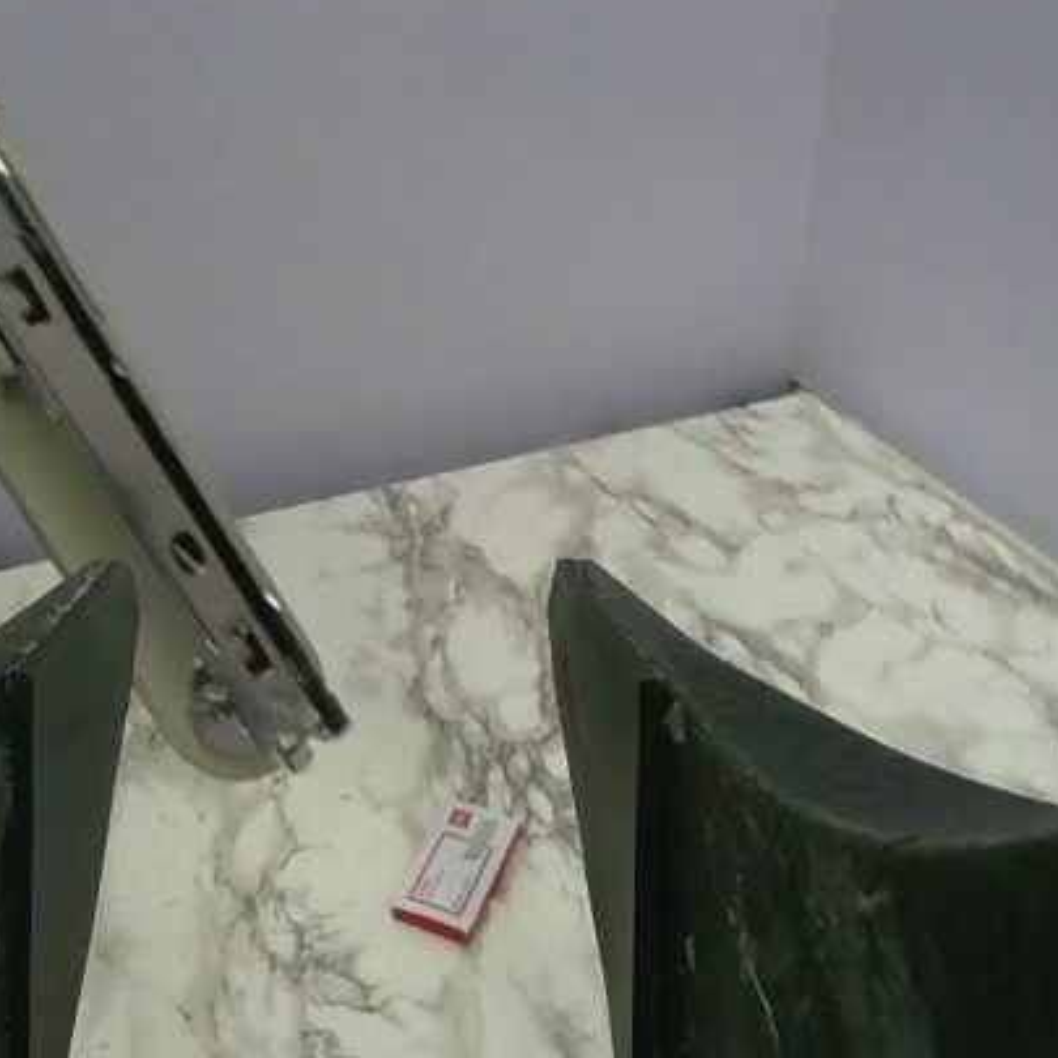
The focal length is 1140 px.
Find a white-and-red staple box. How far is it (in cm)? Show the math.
Position in the image: (455, 873)
Edges: (429, 932), (490, 810)
Span in the image = √((490 − 429)² + (932 − 810)²) = 136 px
Real span ≈ 6.8 cm
Distance from the camera = focal length × real span ÷ span in the image = 1140 × 6.8 ÷ 136 = 57.0 cm
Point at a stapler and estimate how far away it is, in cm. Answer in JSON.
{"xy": [58, 382], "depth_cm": 18.7}
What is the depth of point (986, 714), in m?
0.610
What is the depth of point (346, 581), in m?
0.748
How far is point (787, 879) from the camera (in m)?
0.061
